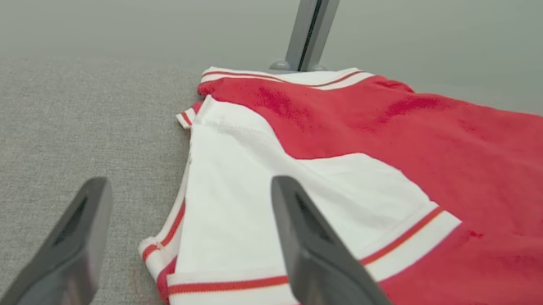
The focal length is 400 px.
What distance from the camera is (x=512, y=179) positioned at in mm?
295

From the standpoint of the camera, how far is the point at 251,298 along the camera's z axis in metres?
0.166

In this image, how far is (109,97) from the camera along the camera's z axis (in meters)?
0.308

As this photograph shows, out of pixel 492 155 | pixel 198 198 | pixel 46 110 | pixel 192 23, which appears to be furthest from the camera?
pixel 192 23

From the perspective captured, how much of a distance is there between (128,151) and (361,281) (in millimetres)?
208

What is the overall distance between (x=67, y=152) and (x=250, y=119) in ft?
0.387

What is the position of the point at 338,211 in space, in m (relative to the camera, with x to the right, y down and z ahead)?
(0.036, 0.033, 0.232)

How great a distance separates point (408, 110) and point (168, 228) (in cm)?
23.6

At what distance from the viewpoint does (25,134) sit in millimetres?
244

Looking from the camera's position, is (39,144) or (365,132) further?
(365,132)

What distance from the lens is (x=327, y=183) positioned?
24.2cm

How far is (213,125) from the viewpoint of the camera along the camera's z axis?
239 millimetres

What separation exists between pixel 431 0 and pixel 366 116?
0.523 meters

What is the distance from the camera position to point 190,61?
2.381ft

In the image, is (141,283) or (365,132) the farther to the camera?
(365,132)

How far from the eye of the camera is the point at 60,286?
0.067 meters

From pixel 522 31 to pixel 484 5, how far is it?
0.107 m

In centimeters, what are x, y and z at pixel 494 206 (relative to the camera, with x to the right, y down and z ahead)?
(13.6, 3.3, 27.1)

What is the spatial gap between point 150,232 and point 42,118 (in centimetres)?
13.5

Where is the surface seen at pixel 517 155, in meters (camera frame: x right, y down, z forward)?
(0.183, 0.002, 0.332)

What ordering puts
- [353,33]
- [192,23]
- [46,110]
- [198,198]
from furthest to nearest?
1. [353,33]
2. [192,23]
3. [46,110]
4. [198,198]

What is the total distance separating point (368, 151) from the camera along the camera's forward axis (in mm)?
291

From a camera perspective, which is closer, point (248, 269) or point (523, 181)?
point (248, 269)
